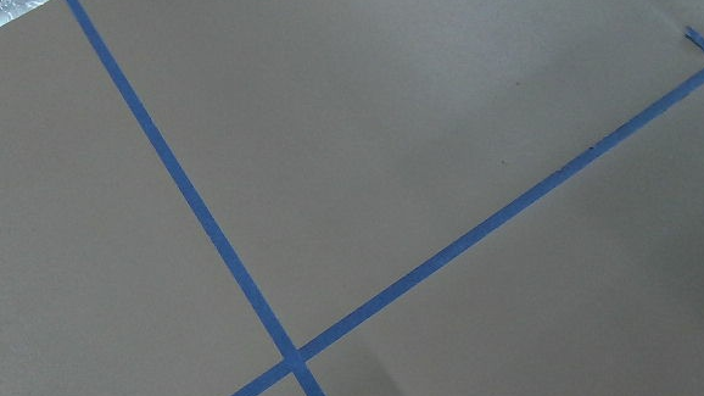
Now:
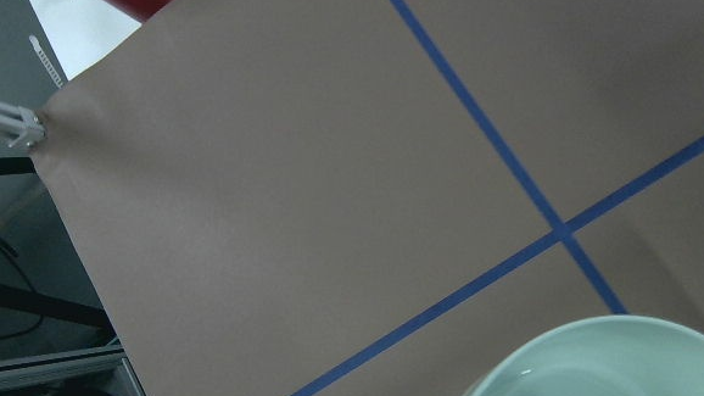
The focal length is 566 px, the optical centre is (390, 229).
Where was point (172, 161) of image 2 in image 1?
out of view
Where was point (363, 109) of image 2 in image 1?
[80, 221]
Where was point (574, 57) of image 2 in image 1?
[314, 174]
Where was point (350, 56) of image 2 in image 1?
[74, 165]
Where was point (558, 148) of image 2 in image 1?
[294, 265]
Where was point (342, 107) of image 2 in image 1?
[56, 219]
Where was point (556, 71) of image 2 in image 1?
[295, 186]
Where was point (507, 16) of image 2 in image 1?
[249, 132]
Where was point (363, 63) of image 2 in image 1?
[88, 173]
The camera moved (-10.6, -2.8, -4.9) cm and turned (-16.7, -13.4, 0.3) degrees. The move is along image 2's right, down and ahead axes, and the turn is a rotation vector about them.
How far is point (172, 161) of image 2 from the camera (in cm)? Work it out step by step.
In image 1: out of view, so can't triangulate
Depth by eye ≈ 54.4 cm
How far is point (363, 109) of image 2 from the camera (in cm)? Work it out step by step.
In image 1: (80, 221)
Lens distortion: small
Corrected for the turn = (80, 221) rotated by (16.7, 13.4, -0.3) degrees = (226, 60)
Shift in x = 226 − 363 = -137 px
Pixels from centre = 226 − 390 = -164 px
Depth = (focal length × move right − pixels from centre × move ahead) / shift = (566 × (-10.6) − (-164) × (-4.9)) / (-137) = (-5999.6 − 803.6) / (-137) = -6803.2 / (-137) = 49.7 cm
